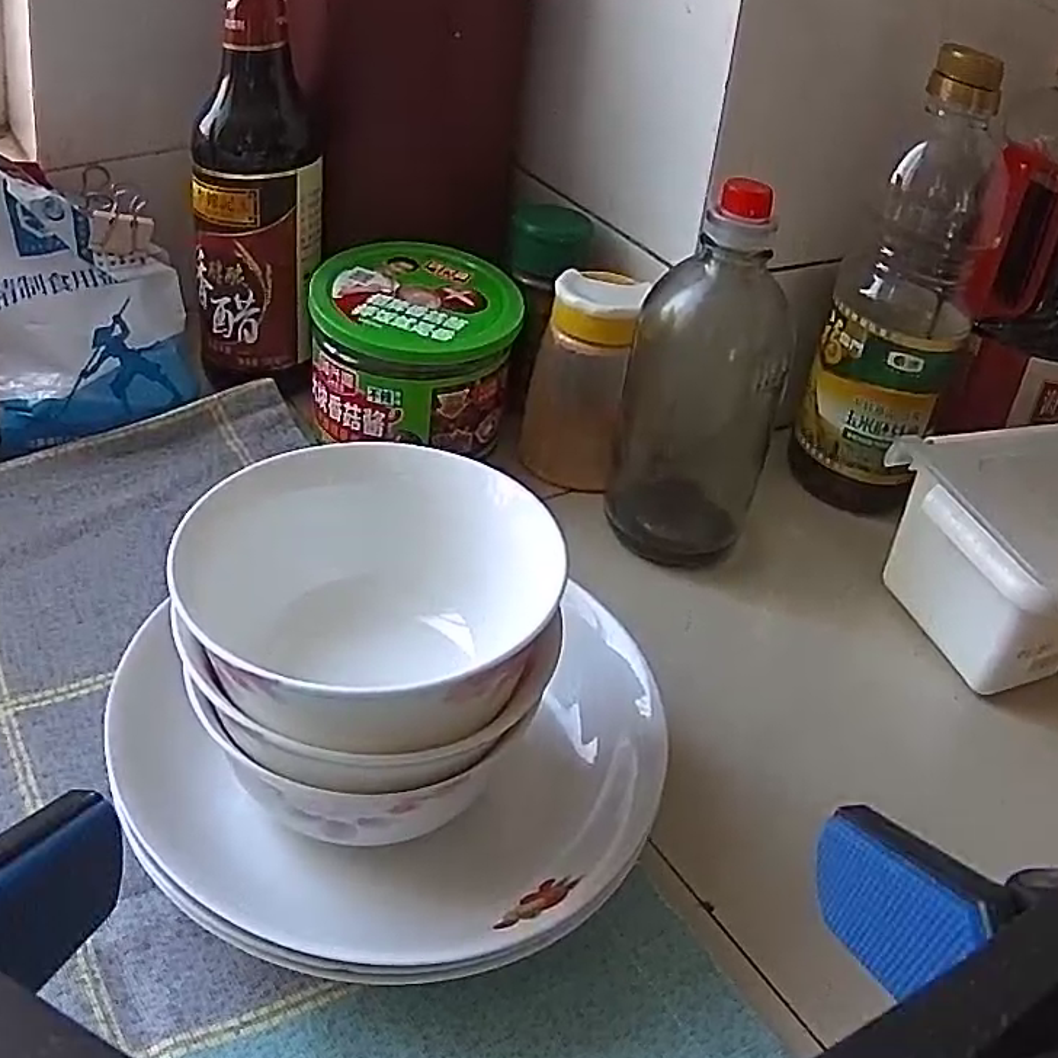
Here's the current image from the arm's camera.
the depth move for the white bowl at <368, 593> to reach the green-lidded jar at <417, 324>, relative to the camera, is farther
Sliding the green-lidded jar over to the white bowl at <368, 593> would move it in the image in this vertical direction: down.
